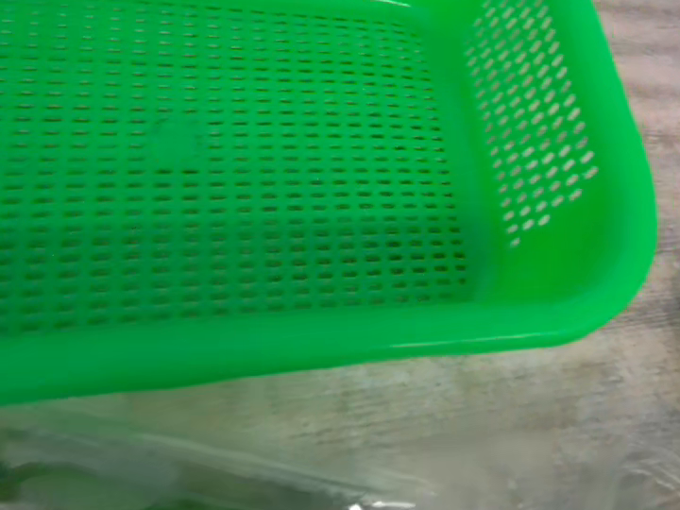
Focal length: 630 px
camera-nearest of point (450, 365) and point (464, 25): point (450, 365)
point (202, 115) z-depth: 33.1 cm
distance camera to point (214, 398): 28.4 cm
